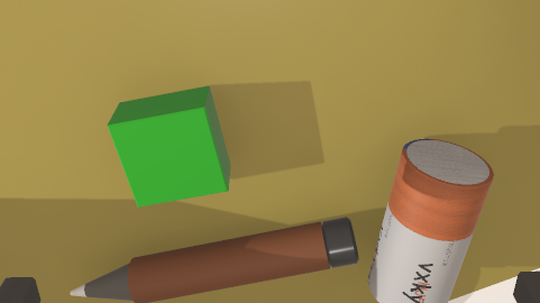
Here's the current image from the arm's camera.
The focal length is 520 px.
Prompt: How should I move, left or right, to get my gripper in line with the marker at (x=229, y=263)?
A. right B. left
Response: B. left

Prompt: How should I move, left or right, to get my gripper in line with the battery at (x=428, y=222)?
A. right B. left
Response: A. right

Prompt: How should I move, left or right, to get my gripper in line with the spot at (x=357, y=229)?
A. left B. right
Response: B. right

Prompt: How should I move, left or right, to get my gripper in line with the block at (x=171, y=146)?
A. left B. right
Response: A. left

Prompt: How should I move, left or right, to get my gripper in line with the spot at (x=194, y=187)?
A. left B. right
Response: A. left

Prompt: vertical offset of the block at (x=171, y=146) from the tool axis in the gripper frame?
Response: Up: 0.7 cm.

